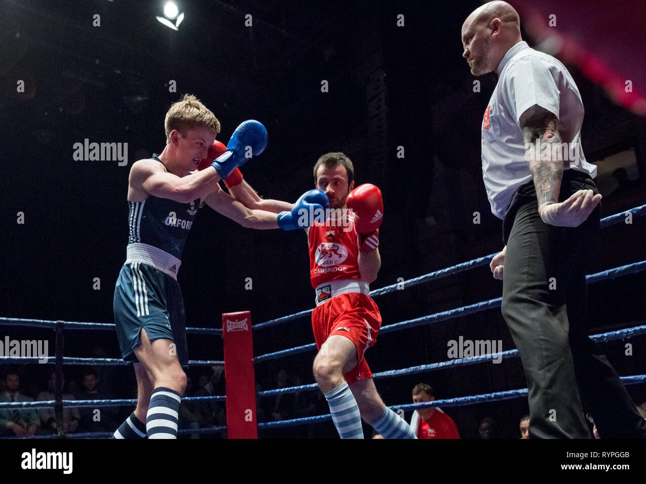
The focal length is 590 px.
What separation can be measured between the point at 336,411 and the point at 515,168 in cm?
109

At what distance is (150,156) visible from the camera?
22.2 ft

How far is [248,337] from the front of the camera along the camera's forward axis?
3.68 metres

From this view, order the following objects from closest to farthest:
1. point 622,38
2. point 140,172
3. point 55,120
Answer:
point 140,172
point 622,38
point 55,120

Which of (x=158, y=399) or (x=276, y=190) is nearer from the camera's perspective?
(x=158, y=399)

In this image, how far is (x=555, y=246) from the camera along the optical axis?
150 cm

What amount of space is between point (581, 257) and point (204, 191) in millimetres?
1333

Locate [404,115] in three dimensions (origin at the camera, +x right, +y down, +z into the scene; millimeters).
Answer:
(733, -1143, 5341)

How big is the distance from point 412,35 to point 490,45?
3.61m

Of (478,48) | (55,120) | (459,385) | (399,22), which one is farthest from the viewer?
(459,385)

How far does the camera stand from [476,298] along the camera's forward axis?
7403mm

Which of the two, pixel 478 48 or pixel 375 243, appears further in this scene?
pixel 375 243

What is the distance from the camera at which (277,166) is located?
23.8 ft

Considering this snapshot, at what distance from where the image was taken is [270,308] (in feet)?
28.0

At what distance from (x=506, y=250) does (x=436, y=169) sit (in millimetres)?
6536

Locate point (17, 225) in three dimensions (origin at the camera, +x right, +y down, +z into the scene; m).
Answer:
(-3.38, -0.19, 6.57)

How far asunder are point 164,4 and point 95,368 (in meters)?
3.94

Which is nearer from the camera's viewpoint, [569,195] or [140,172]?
[569,195]

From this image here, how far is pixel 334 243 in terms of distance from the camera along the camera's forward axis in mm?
2605

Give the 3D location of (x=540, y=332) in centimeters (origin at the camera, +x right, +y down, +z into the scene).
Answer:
(51, 22, 140)

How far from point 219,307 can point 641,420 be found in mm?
6986

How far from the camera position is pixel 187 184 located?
7.11 feet

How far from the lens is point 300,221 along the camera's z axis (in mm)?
2436
